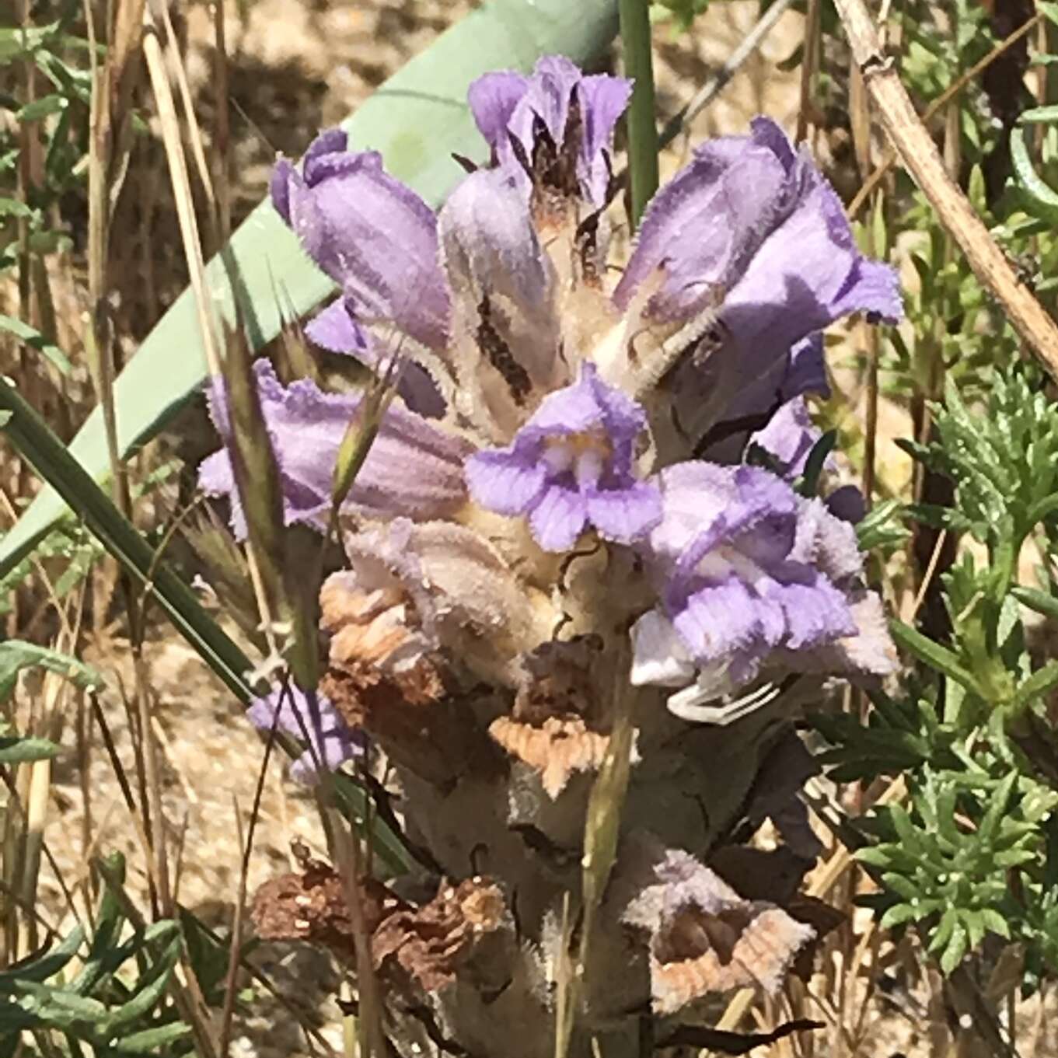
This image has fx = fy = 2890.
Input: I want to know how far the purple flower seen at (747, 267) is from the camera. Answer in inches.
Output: 9.0 inches
